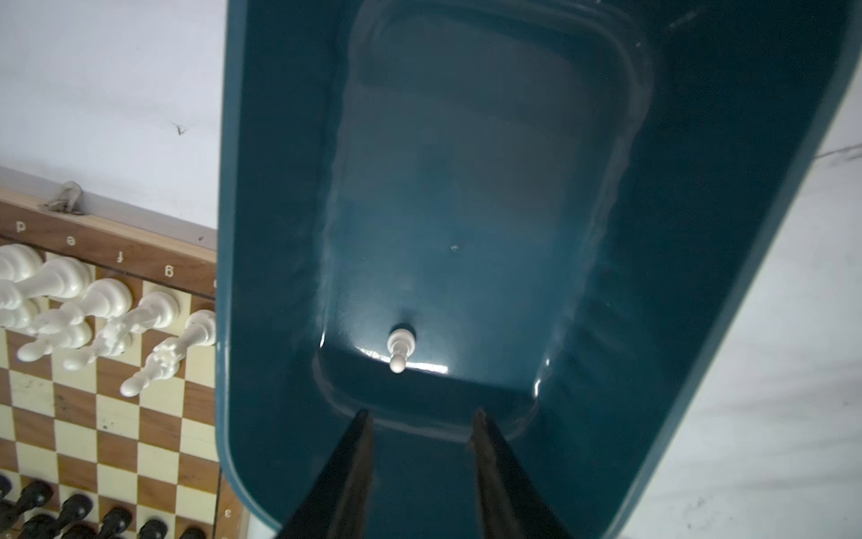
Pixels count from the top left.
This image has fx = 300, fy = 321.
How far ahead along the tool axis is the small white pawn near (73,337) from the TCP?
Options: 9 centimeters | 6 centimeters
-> 6 centimeters
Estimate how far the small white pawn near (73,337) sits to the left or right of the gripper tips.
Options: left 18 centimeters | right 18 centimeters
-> left 18 centimeters
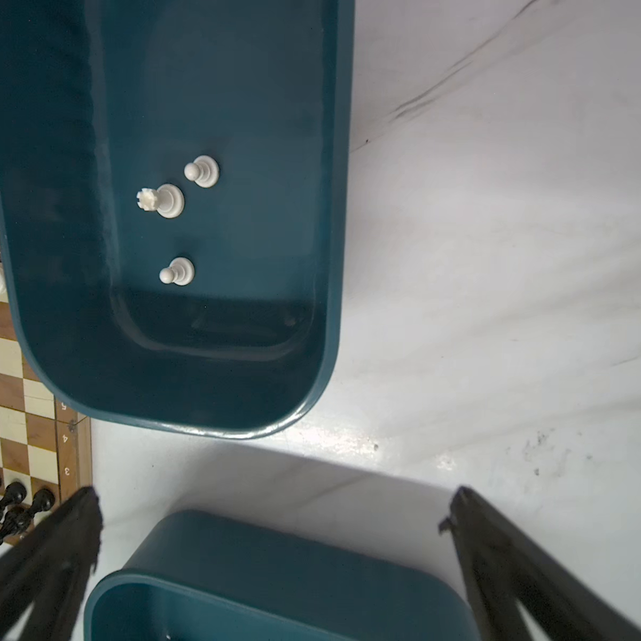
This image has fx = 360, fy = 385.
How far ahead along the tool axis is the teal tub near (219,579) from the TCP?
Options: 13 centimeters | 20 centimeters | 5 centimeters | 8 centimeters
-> 5 centimeters
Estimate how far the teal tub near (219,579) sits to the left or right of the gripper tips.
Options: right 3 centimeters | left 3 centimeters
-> left 3 centimeters
